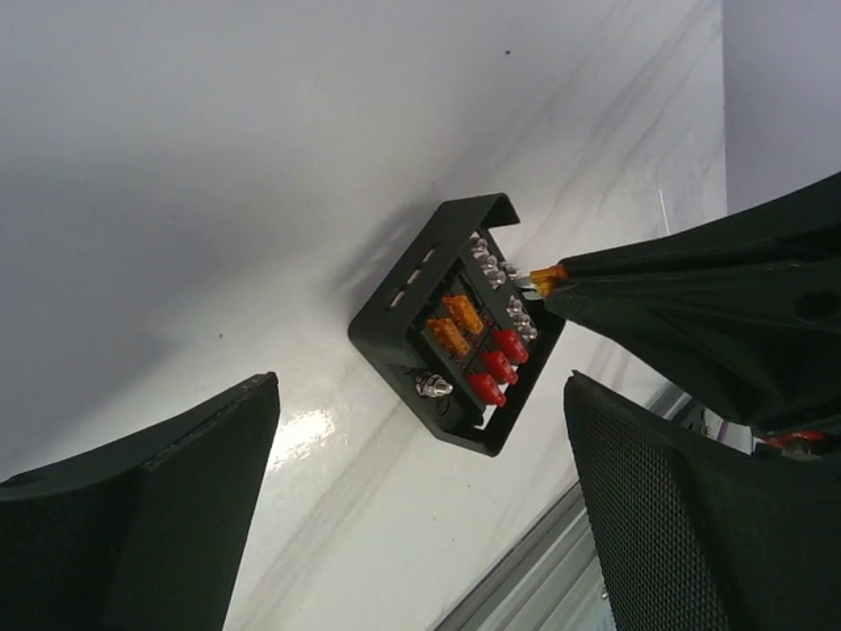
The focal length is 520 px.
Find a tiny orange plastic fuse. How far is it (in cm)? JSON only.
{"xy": [460, 305], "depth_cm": 20.7}
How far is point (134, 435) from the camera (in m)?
0.096
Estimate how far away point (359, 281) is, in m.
0.210
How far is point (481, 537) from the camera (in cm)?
28.1
